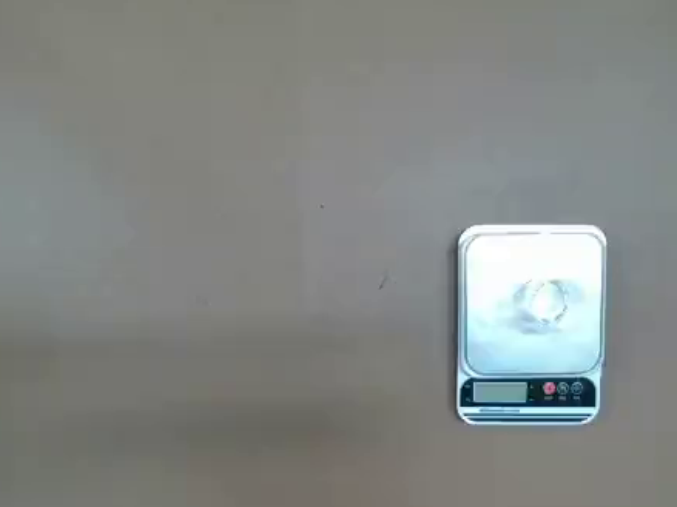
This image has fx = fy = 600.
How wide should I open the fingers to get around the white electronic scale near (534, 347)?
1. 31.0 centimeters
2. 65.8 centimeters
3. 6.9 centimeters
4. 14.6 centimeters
4
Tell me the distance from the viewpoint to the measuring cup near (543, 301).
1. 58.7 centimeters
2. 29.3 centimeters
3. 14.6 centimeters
1
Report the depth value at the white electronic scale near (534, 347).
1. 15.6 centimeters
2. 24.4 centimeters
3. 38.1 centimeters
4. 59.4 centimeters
4
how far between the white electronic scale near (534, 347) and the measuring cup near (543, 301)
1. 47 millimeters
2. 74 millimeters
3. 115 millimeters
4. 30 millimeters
1
